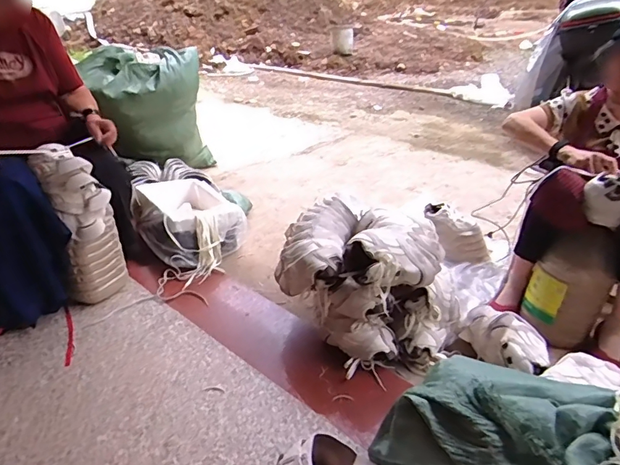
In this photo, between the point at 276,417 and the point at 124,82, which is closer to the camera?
the point at 276,417

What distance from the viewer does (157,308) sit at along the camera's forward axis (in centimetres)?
132.1

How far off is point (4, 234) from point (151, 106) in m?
1.009

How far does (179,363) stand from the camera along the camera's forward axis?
1.147 meters

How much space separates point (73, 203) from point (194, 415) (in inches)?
25.19

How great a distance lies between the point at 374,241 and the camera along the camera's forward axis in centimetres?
104.1

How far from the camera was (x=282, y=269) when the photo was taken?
3.751 feet

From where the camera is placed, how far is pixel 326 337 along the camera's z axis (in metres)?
1.202

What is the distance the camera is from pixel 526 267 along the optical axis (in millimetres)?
1362

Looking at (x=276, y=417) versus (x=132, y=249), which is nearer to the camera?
(x=276, y=417)

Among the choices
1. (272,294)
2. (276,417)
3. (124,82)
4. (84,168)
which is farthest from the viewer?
(124,82)

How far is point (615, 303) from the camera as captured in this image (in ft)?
4.670

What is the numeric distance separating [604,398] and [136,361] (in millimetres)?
1041

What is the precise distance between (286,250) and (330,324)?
224 mm

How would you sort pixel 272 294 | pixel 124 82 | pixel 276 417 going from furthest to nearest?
pixel 124 82
pixel 272 294
pixel 276 417

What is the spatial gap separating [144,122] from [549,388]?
188.0cm

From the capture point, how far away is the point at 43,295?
1.254 metres

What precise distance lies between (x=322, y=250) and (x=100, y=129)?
29.58 inches

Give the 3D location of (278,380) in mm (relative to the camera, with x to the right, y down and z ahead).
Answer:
(-79, 369, 1114)

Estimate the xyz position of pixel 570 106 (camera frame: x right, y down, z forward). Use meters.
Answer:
(0.843, -0.405, 1.440)

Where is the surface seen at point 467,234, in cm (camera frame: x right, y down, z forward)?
(60.8, 0.6, 171.7)

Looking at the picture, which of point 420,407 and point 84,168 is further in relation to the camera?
point 84,168

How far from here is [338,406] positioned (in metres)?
1.072
